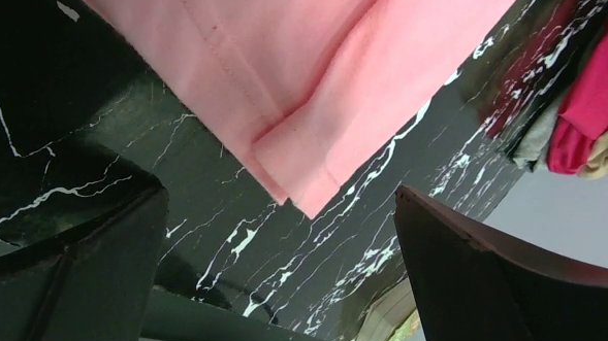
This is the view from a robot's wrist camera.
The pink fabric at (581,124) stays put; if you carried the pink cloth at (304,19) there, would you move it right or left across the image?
right
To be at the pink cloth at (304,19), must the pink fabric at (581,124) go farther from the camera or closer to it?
closer
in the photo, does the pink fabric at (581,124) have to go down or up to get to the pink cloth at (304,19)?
up
